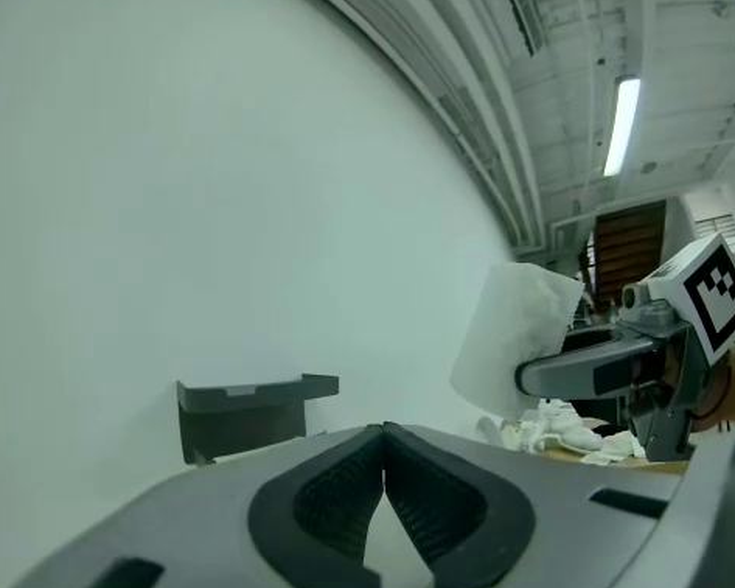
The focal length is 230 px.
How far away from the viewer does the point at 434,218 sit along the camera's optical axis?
36.13 inches

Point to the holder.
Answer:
(249, 413)

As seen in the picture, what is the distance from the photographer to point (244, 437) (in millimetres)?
253

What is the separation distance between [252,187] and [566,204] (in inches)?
154.52

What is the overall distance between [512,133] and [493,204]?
1163mm

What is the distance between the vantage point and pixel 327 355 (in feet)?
1.269

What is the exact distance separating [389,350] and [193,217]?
17.45 inches

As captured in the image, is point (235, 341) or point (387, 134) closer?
point (235, 341)

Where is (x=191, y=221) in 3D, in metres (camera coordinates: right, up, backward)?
(-0.232, 0.099, -0.266)

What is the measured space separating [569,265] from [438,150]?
441.1cm

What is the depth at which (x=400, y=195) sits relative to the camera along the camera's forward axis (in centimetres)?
73.3

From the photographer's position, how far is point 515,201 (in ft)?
7.522

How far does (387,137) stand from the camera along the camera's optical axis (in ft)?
2.539

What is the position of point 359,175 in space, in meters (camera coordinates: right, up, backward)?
(-0.021, 0.313, -0.584)

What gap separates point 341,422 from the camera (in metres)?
0.373

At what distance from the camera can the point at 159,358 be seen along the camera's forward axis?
20.8 cm

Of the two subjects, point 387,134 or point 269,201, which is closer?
point 269,201

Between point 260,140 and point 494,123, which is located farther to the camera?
point 494,123
